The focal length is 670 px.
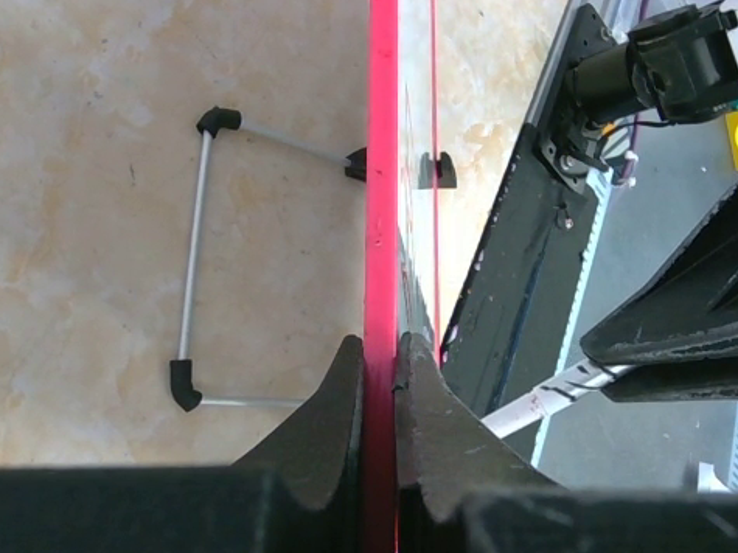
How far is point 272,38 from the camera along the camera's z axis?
0.391 meters

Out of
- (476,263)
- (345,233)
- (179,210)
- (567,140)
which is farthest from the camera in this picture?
(567,140)

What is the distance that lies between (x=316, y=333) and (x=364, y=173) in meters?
0.106

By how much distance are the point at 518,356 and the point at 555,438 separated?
7.8cm

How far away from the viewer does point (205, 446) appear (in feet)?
1.105

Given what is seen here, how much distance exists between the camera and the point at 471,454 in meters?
0.083

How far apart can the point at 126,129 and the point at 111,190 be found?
32 mm

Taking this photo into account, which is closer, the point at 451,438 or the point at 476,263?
the point at 451,438

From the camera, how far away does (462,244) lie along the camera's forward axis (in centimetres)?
49.0

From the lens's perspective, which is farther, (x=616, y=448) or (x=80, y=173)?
(x=616, y=448)

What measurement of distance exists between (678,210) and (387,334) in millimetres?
711

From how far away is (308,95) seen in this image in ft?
1.327

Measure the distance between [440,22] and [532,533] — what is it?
51.6 cm

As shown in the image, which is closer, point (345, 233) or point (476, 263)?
point (345, 233)

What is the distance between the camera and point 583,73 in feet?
1.904

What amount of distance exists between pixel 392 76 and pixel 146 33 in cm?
24.5

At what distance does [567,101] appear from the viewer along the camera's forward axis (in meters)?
0.592

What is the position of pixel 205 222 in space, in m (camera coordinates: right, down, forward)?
(-0.084, -0.028, 0.350)

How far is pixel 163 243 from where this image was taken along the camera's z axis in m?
0.333

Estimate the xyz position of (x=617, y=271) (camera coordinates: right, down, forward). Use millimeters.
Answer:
(236, -5, 632)

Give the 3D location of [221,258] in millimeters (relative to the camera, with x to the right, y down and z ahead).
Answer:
(-77, -9, 353)

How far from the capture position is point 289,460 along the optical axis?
0.080m

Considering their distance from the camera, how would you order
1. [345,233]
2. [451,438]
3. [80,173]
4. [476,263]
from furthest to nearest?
[476,263] → [345,233] → [80,173] → [451,438]
